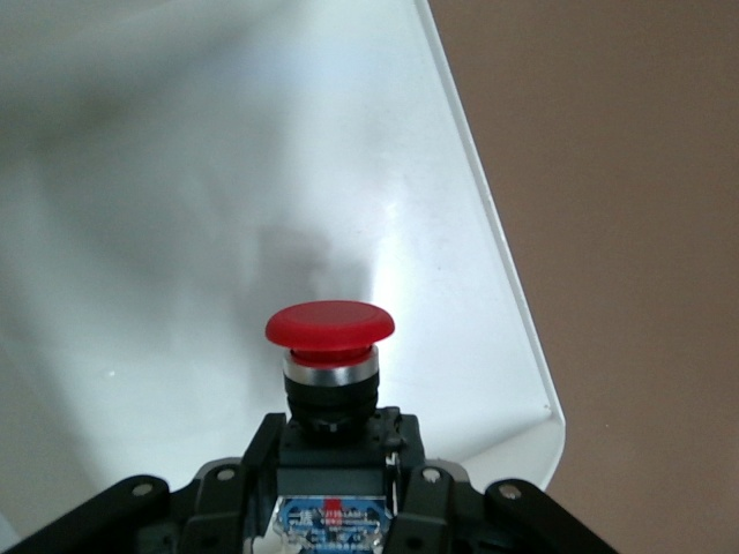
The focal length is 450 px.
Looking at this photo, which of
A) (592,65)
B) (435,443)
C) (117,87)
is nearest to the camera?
(117,87)

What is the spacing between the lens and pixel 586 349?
403mm

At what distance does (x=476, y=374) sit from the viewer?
249 mm

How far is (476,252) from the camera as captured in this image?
23.5 centimetres

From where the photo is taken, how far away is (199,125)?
197 millimetres

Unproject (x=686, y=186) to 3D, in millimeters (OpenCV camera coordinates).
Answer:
(271, -80, 382)

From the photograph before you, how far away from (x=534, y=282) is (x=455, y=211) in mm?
184

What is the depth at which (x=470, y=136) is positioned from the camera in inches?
13.39

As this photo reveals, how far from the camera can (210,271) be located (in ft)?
0.693

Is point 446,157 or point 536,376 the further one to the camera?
point 536,376

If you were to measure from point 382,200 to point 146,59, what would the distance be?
0.120 metres

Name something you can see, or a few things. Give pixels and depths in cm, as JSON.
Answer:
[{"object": "red cap", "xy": [329, 324], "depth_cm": 13.4}]

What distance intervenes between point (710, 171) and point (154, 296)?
44.3 centimetres

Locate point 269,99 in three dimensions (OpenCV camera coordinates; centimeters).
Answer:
(-4.6, -8.1, 20.1)

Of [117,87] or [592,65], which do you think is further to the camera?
[592,65]

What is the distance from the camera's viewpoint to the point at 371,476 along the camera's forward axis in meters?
0.129

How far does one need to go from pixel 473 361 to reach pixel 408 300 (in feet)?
0.174

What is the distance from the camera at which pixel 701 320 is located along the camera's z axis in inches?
16.39
